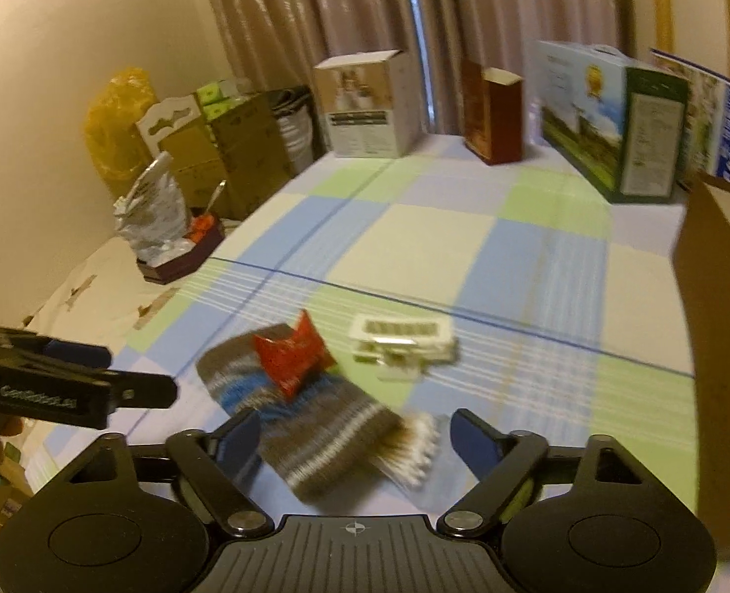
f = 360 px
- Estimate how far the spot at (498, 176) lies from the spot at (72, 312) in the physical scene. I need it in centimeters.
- I get 137.5 centimeters.
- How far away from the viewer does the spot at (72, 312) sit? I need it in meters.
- I'd estimate 1.035 meters.
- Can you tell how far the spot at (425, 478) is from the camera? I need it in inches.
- 8.8 inches.
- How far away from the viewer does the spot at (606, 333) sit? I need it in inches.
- I'd say 11.1 inches.
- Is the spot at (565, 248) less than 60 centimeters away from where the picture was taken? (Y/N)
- Y
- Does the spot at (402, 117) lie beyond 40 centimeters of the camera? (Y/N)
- Y
